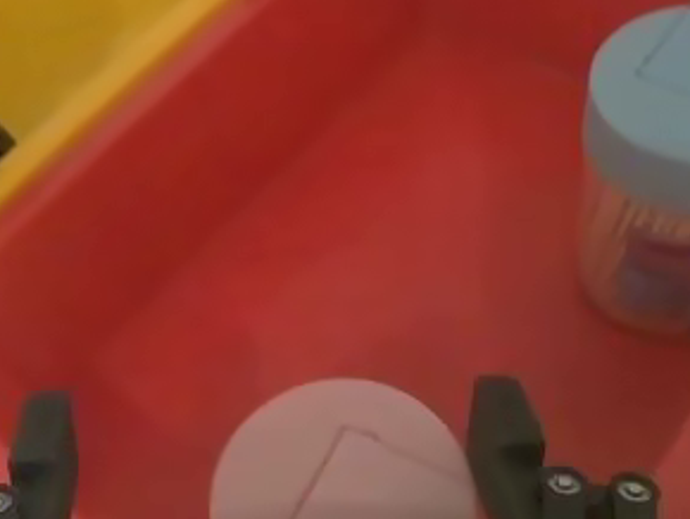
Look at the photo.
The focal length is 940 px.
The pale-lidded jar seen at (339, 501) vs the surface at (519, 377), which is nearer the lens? the pale-lidded jar seen at (339, 501)
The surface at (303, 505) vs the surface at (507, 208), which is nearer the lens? the surface at (303, 505)
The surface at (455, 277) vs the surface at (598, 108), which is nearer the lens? the surface at (598, 108)
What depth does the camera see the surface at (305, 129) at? 32.9 centimeters
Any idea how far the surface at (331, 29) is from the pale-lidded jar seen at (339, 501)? 18.7 centimeters
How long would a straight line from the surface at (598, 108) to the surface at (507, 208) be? 9.1 centimeters
